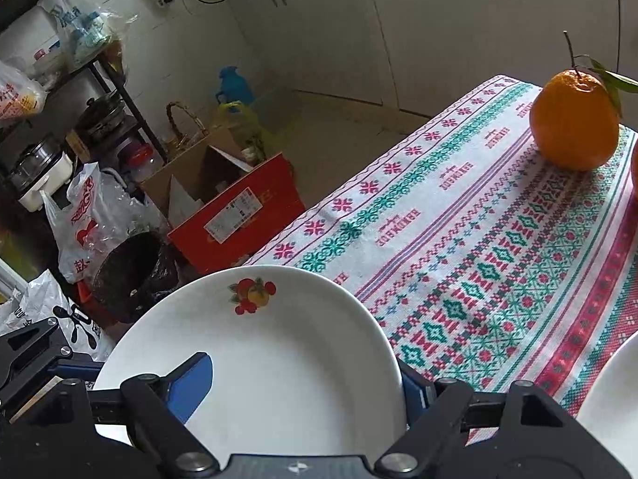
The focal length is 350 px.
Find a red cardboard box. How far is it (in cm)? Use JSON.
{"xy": [238, 220], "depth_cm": 76.5}
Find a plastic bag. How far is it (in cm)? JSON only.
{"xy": [103, 216], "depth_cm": 97.4}
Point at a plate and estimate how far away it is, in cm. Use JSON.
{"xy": [305, 378], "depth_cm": 15.4}
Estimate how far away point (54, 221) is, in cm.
94.9
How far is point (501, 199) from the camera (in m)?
0.21
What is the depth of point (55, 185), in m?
0.96
